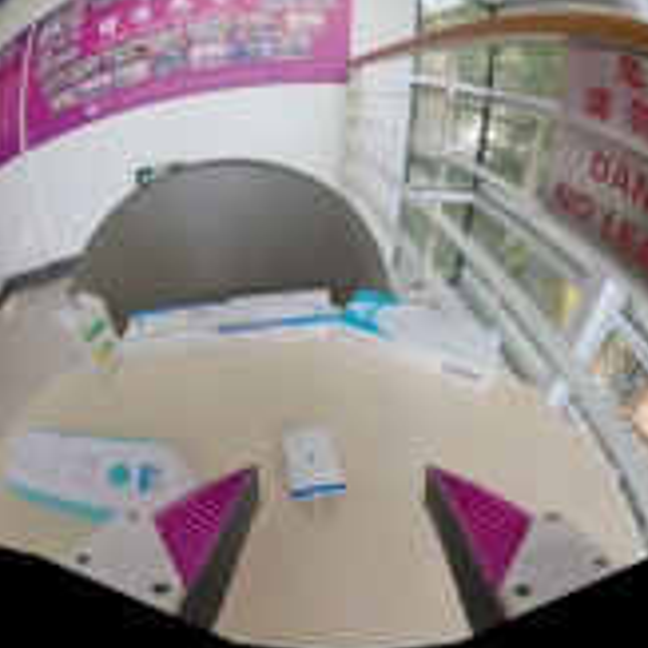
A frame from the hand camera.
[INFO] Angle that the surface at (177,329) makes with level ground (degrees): 2
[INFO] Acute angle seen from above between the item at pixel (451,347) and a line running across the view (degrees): 26
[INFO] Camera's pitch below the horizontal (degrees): 39
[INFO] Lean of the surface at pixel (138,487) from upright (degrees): 90
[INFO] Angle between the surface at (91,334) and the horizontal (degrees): 88
